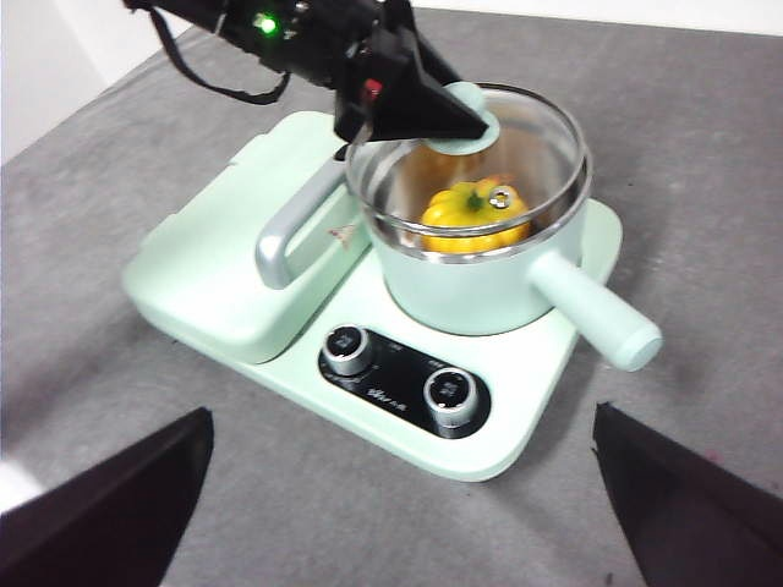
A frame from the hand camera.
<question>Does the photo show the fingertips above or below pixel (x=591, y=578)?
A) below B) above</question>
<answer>B</answer>
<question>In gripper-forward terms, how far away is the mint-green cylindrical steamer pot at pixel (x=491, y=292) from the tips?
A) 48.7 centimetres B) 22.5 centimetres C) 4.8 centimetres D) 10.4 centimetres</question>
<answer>B</answer>
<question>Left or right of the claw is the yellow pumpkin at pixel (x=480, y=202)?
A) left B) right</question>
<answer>B</answer>
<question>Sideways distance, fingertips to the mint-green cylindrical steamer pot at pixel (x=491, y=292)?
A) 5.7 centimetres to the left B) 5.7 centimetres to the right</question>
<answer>B</answer>
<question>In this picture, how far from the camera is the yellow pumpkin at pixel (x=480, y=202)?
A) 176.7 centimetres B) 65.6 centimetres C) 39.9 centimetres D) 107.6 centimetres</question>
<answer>C</answer>
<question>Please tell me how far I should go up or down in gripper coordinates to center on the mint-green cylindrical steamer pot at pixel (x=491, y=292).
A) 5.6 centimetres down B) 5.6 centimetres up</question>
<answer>A</answer>
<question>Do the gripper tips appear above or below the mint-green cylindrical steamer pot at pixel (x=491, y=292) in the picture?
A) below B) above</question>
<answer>A</answer>
